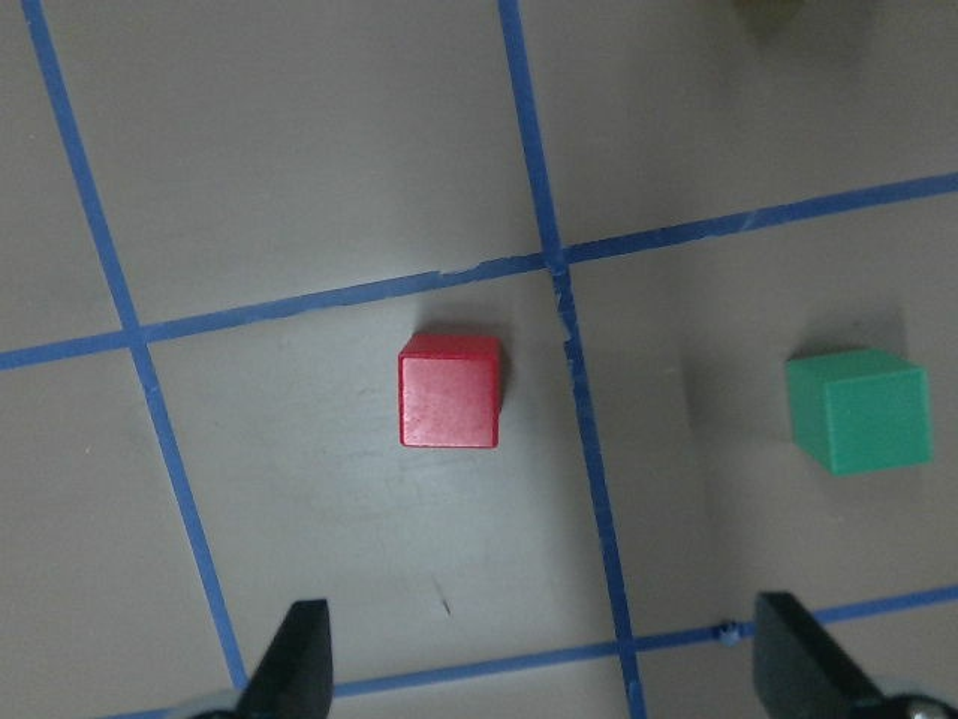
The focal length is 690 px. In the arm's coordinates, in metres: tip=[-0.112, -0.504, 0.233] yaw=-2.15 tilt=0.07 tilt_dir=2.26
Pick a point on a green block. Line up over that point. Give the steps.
Green block: pixel (859, 403)
Going straight down, the gripper lands at: (517, 388)
Offset right in the image ~ 0.162 m
Offset up in the image ~ 0.002 m
Image right, in the arm's axes = (cos(yaw), sin(yaw)) = (cos(-2.15), sin(-2.15)) = (-0.547, -0.837)
Image up, in the arm's axes = (-sin(yaw), cos(yaw)) = (0.837, -0.547)
Move = offset right * image right + offset up * image up = 0.162 * (-0.547, -0.837) + 0.002 * (0.837, -0.547) = (-0.087, -0.137) m
New position = tip + move = (-0.112, -0.504) + (-0.087, -0.137) = (-0.199, -0.641) m
Length of the move = sqrt((-0.087)**2 + (-0.137)**2) = 0.162 m
Already lined up (within 0.02 m)? 0.162 >= 0.02, so no
